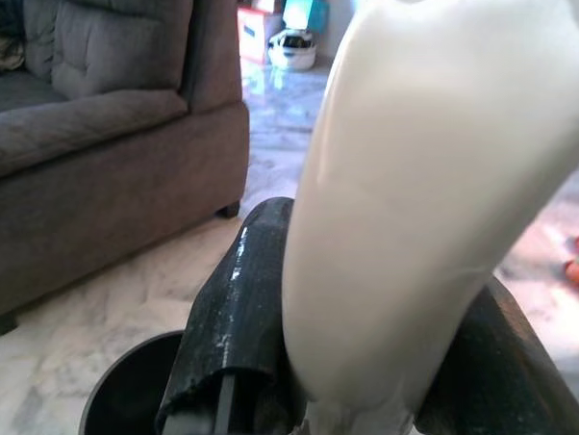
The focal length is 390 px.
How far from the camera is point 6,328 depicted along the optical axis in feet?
3.269

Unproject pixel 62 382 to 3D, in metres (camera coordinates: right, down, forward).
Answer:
(-0.524, 0.382, 0.902)

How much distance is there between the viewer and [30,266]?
2.990 feet

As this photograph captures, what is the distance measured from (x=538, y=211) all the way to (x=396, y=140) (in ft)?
0.099

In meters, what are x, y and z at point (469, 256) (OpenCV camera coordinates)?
(0.029, 0.006, 0.063)

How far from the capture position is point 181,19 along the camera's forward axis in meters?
0.917

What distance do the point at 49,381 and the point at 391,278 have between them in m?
1.083

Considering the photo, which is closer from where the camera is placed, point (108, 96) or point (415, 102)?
point (415, 102)

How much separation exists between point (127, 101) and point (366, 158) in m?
0.980

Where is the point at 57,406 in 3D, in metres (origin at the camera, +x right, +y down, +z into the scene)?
(-0.513, 0.417, 0.861)

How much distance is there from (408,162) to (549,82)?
2.1 cm

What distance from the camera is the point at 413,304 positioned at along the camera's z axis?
0.064 m

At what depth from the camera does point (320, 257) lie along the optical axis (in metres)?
0.067

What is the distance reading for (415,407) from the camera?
2.74 inches

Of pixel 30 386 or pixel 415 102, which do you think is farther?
pixel 30 386

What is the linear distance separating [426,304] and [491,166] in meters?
0.024

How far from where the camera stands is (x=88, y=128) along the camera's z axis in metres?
0.867

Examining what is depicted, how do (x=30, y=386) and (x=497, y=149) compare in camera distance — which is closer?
(x=497, y=149)

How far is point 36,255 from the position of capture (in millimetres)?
907

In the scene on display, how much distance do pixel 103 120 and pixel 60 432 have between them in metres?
0.677

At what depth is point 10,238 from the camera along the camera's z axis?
860 millimetres
